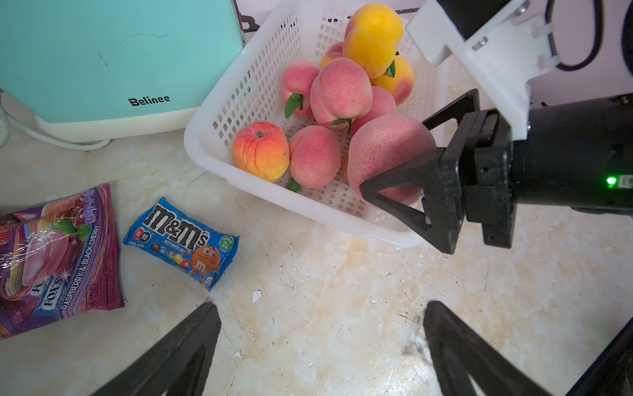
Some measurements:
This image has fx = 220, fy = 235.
- How much distance separates the camera from the candy bag at (58, 253)?
- Roughly 0.226 m from the viewpoint.
- How far is point (86, 142) from where the picture was taken?
- I'd say 0.283 m.
- At what distance from the camera does the toaster at (103, 51) appear?
- Somewhere near 0.215 m.
- Could you estimate how far the table at (342, 268) is from the camera?
- 0.291 m from the camera.
- What's the depth of point (326, 288) in this frame?
- Close to 0.278 m.
